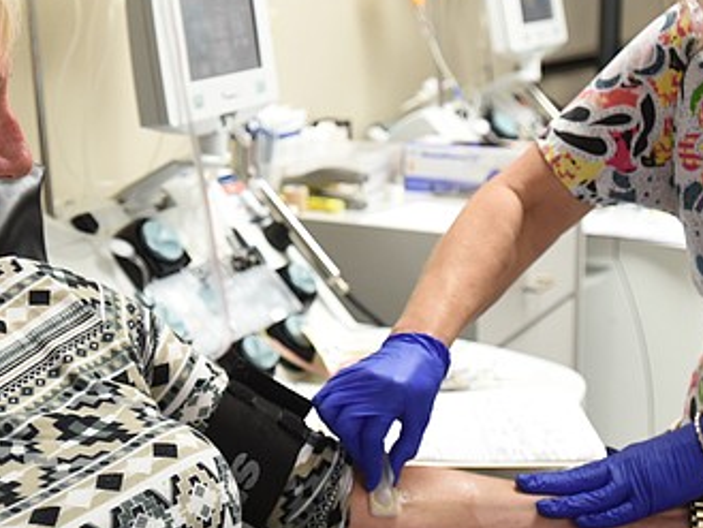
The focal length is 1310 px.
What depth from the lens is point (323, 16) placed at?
2811 mm

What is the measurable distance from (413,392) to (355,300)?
3.15 feet

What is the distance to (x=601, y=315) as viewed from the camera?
2.86 metres

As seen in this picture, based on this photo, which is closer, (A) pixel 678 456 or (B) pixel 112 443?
(B) pixel 112 443

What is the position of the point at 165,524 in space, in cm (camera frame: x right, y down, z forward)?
(-15, 21, 107)

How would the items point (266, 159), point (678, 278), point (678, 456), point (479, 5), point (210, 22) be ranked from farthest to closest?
1. point (479, 5)
2. point (678, 278)
3. point (266, 159)
4. point (210, 22)
5. point (678, 456)

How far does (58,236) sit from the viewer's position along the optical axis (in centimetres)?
182

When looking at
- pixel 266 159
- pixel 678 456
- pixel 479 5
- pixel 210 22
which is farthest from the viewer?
pixel 479 5

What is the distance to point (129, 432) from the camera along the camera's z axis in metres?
1.11

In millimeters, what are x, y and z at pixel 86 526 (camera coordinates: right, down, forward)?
(-202, 199, 1009)

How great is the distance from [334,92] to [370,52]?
0.63ft

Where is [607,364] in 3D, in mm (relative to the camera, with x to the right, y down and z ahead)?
(566, 220, 2917)

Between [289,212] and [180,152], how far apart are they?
40 centimetres

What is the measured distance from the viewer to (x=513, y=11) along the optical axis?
3.11 metres

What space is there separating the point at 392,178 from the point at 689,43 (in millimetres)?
1299

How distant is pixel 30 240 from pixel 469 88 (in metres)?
2.24

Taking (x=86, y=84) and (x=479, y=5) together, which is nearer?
(x=86, y=84)

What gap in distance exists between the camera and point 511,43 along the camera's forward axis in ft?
10.2

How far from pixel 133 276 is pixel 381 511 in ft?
2.16

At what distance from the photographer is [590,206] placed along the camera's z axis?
1.55 meters

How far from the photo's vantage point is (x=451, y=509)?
130 cm

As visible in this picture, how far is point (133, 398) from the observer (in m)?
1.16
